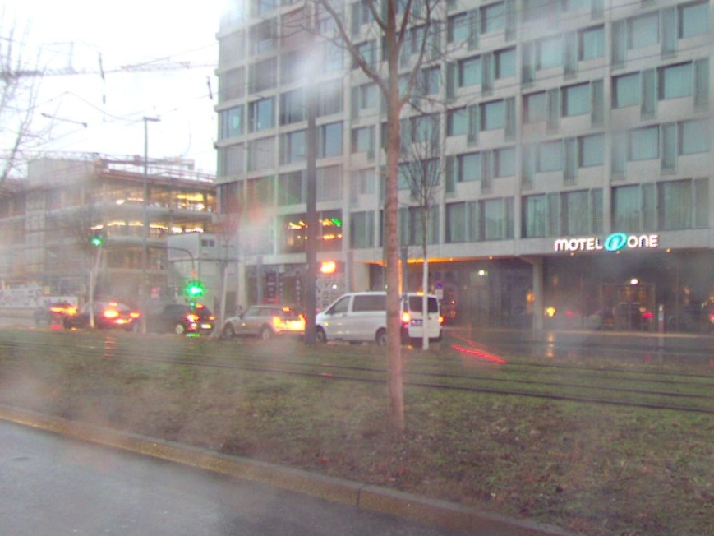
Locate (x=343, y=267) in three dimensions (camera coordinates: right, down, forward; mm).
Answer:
(-841, -16, 59792)

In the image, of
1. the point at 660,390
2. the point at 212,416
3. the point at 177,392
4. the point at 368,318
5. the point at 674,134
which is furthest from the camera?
the point at 674,134

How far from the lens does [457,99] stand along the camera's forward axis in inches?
318

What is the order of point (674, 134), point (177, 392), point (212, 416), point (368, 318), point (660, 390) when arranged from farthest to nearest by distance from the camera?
point (674, 134), point (368, 318), point (177, 392), point (660, 390), point (212, 416)

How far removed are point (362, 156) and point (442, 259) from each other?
1021cm

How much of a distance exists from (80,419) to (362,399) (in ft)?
11.2

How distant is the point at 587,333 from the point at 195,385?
34.6 m

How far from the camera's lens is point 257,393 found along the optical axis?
38.6ft

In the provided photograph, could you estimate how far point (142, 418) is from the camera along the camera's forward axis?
917cm

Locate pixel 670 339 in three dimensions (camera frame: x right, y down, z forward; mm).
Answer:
(15338, 3362, 38580)

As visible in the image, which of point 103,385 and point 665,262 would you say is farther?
point 665,262

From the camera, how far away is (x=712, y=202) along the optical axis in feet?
121

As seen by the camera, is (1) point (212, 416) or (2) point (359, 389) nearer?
(1) point (212, 416)

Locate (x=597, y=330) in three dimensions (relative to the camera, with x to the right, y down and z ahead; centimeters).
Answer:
(1320, 333, 4354)

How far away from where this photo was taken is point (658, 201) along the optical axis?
39.3 metres

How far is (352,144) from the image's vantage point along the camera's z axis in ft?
185

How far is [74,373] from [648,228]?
3096 cm

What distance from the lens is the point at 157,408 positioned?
10062 mm

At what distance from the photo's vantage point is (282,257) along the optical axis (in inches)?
2563

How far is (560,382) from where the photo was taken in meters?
12.6

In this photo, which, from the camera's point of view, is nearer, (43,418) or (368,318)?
(43,418)

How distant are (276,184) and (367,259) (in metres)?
14.3

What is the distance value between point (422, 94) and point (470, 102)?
1.81 feet
